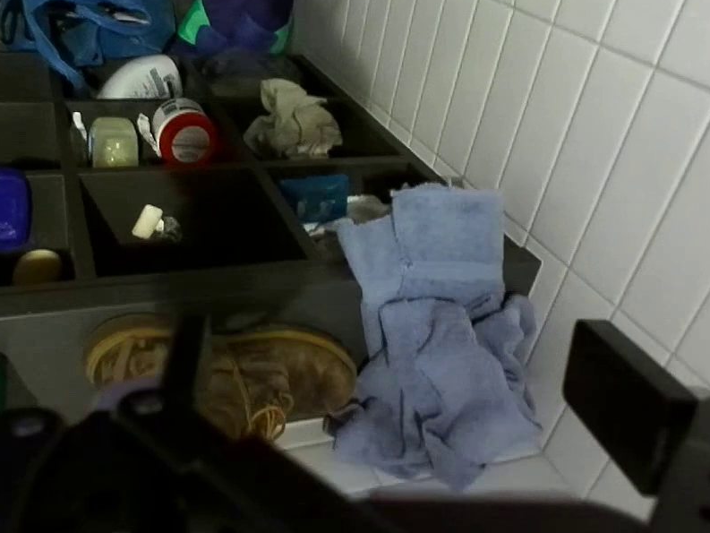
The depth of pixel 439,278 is 72cm.
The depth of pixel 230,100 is 115cm.
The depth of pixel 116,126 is 100cm.
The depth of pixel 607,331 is 16cm.
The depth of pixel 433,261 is 72cm.
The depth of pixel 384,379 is 74cm.
